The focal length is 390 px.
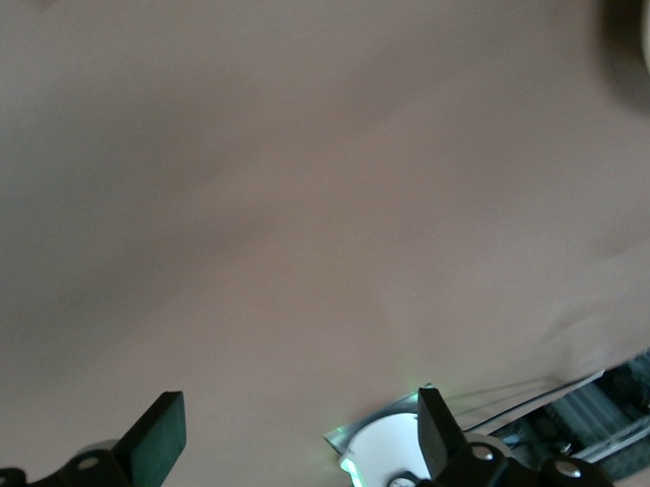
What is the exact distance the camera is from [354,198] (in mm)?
413

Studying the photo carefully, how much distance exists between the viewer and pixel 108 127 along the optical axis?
31.9cm

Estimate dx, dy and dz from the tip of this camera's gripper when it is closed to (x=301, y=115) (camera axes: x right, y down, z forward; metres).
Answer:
(-0.014, -0.182, 0.190)

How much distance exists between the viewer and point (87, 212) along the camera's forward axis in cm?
35.1

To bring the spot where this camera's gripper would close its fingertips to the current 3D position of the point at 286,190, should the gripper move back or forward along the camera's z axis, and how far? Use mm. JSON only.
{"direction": "forward", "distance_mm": 225}

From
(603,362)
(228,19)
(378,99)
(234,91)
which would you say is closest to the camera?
(228,19)

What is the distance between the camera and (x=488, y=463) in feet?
0.32

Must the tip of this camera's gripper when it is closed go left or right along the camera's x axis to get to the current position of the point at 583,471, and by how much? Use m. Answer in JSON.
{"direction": "right", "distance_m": 0.071}

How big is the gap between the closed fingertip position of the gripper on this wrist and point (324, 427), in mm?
508

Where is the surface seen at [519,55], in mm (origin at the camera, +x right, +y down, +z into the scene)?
(183, -185, 374)

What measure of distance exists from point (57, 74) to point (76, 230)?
135 millimetres

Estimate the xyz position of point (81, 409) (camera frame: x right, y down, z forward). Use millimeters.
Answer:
(-301, 198, 477)

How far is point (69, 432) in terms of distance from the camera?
0.49 meters

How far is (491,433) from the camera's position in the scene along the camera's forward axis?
755 millimetres

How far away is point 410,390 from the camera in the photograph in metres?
0.62

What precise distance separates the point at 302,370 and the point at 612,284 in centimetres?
49.6

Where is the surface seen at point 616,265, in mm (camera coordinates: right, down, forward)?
(430, 26, 581)

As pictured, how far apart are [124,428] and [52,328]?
18.8 centimetres

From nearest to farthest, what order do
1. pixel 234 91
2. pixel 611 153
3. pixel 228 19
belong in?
pixel 228 19 → pixel 234 91 → pixel 611 153

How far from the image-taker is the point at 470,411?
70.4cm

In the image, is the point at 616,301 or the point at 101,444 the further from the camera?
the point at 616,301

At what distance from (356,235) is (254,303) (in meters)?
0.14

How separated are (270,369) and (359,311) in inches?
5.56

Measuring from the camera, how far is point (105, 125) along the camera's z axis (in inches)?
12.53

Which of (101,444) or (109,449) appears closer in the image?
(109,449)

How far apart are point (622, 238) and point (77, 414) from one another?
2.492 ft

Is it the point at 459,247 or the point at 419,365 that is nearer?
the point at 459,247
